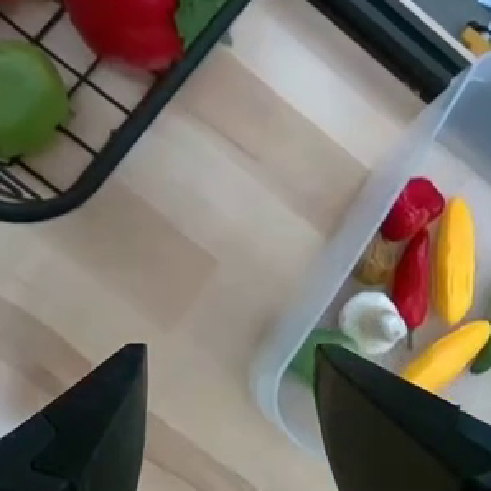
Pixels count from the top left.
Q1. Dragging a cursor across the photo from the left edge to the right edge, which would it pass first, the garlic bulb or the yellow pepper at pixel (453, 257)?
A1. the garlic bulb

Q2. Suppose I rotate this shot 90° counterclockwise to make it portrait. Will the garlic bulb sit lower or higher in the frame than the green fruit at pixel (0, 98)?
A2. higher

Q3. Splitting the image with a vertical line between the red pepper at pixel (414, 206) and the green fruit at pixel (0, 98), is the green fruit at pixel (0, 98) in the right or left part?
A3. left

